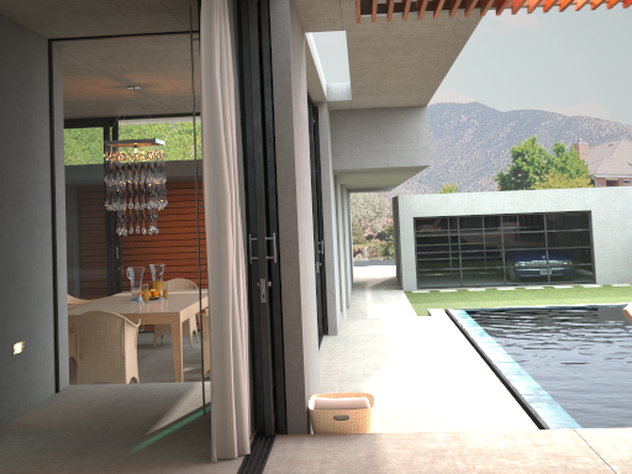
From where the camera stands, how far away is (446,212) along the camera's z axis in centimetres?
3249

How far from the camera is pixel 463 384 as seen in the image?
35.9 ft

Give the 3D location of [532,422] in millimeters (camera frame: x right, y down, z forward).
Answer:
(1696, 1442, 8962)

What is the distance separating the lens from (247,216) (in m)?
7.41

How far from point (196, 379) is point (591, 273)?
899 inches

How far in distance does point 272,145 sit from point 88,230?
970 centimetres

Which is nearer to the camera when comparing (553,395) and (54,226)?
(54,226)

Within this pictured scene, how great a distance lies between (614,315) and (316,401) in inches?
419

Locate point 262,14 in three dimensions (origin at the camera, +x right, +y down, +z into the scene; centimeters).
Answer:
(-36, -149, 719)

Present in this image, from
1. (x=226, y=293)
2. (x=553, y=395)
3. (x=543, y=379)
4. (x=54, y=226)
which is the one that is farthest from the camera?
(x=543, y=379)

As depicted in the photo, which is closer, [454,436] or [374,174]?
[454,436]

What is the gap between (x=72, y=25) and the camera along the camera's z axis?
8.43m

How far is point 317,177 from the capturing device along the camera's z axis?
15.5 m

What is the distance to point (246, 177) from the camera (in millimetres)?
7423

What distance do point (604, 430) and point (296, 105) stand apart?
2.91m

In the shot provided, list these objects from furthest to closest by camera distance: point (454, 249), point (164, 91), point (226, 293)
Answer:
point (454, 249), point (164, 91), point (226, 293)

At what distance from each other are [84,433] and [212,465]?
4.59 feet

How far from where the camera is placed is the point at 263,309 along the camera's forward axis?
7.05 m

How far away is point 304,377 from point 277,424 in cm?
41

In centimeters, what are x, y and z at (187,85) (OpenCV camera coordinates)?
(-153, -179, 1280)

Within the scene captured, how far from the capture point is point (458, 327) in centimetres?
1630

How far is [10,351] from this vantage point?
7.95 meters

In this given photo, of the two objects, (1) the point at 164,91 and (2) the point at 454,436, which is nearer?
(2) the point at 454,436
